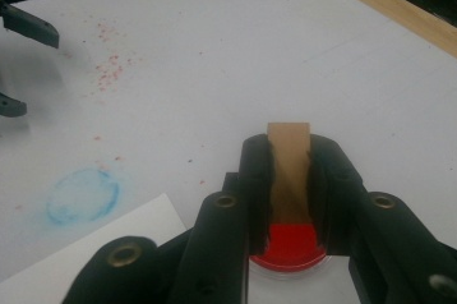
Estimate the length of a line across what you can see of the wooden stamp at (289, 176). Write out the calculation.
Real span ~ 3.6 cm
Endpoints: (289, 123), (290, 222)
Apparent span = sqrt((290 - 289)**2 + (222 - 123)**2) = 99 px
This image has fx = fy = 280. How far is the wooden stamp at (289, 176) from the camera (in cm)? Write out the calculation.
Distance from the camera = focal length * real span / apparent span = 280 * 3.6 / 99 = 10.2 cm
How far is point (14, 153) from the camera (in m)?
0.218
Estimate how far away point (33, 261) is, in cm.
17.5
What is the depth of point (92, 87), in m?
0.262
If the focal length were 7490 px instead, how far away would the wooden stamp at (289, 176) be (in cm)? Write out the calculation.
Distance from the camera = focal length * real span / apparent span = 7490 * 3.6 / 99 = 272.4 cm
